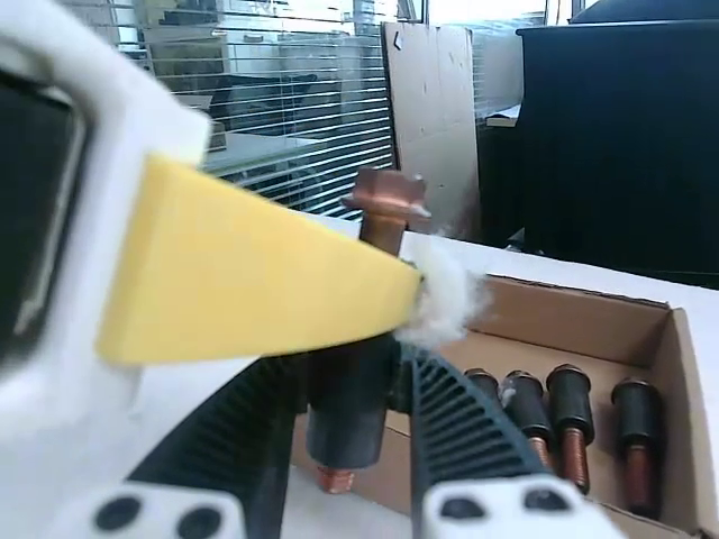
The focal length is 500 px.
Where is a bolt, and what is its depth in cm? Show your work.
Location: (567, 384)
Opposite edges: (555, 431), (594, 426)
Size in the image = √((594 - 555)² + (431 - 426)²) = 39 px
Actual size ≈ 1.7 cm
Depth = focal length · actual size / size in the image = 500 · 1.7 / 39 = 21.8 cm
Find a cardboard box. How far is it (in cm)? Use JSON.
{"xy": [540, 326], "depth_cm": 29.6}
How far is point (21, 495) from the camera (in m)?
0.218
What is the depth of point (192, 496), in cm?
7.4
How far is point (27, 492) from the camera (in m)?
0.219
